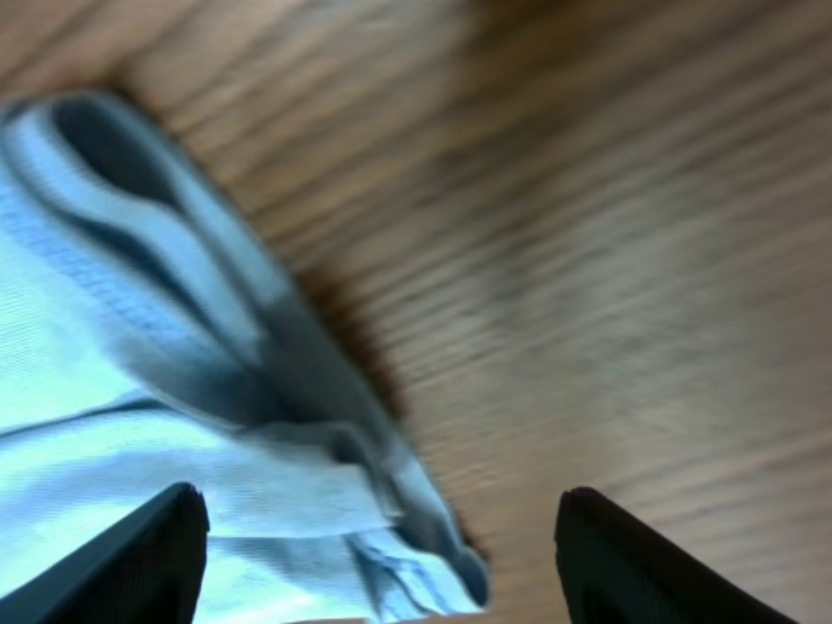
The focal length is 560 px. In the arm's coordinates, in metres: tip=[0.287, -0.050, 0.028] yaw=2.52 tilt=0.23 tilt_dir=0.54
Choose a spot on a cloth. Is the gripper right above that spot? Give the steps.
Cloth: at (85, 357)
Going straight down, the gripper lands at: (395, 368)
Offset right in the picture: about -0.063 m
Offset up in the picture: about 0.008 m
Picture right, in the arm's axes = (cos(yaw), sin(yaw)) = (cos(2.52), sin(2.52)) = (-0.813, 0.582)
Picture up, in the arm's axes = (-sin(yaw), cos(yaw)) = (-0.582, -0.813)
Move = offset right * picture right + offset up * picture up = -0.063 * (-0.813, 0.582) + 0.008 * (-0.582, -0.813) = (0.047, -0.043) m
Goal = tip + move = (0.287, -0.050) + (0.047, -0.043) = (0.334, -0.093) m
Distance to move = sqrt(0.047^2 + (-0.043)^2) = 0.064 m
Lined up (within 0.02 m)? 0.064 >= 0.02, so no
